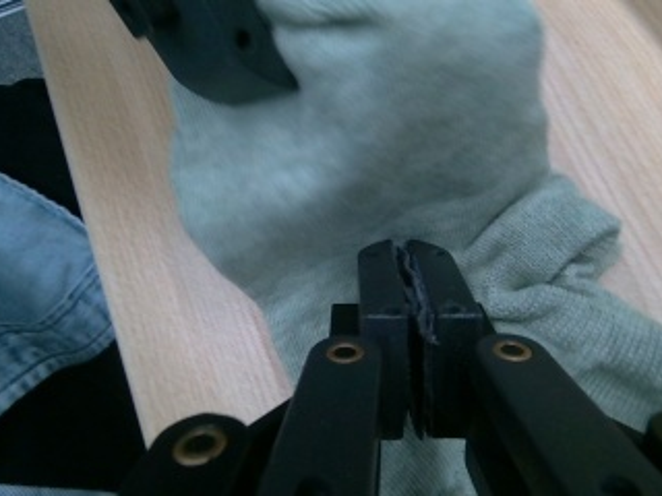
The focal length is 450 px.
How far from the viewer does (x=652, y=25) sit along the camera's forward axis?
12.7cm

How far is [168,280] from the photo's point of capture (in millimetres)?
127

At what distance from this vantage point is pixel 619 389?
0.089 m

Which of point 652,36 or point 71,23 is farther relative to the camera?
point 71,23

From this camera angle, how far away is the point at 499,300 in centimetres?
9.5

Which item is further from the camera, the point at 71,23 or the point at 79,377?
the point at 79,377

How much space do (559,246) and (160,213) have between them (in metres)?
0.106

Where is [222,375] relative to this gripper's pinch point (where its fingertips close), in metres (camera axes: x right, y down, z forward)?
(-0.044, 0.026, 0.005)

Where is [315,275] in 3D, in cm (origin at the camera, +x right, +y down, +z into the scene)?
(-0.3, 0.6, 10.3)

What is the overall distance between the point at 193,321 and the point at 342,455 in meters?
0.085

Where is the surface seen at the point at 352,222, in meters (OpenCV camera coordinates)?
(0.005, -0.006, 0.099)

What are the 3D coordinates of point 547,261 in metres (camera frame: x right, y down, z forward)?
(0.047, 0.003, 0.094)

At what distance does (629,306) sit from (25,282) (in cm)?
23.2

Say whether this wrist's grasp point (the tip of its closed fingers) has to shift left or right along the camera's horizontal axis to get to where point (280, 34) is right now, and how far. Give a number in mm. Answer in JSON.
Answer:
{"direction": "left", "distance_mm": 25}

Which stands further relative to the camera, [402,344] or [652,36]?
[652,36]

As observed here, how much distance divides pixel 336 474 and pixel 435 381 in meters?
0.026

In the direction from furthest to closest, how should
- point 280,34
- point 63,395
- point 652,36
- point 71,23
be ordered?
point 63,395
point 71,23
point 652,36
point 280,34

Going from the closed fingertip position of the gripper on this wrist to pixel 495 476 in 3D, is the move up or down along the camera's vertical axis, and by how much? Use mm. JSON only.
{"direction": "down", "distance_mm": 25}

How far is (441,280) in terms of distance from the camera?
75 millimetres

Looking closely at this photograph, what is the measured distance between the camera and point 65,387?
7.26 inches

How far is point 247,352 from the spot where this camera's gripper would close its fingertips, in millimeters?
43

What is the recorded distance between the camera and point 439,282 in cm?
7.5

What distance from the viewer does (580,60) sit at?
0.417 ft

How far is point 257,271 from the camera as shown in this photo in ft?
0.340

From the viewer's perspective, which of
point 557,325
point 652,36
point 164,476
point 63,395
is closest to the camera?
point 164,476

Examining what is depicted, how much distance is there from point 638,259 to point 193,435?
4.37 inches

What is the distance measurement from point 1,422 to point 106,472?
0.139 feet
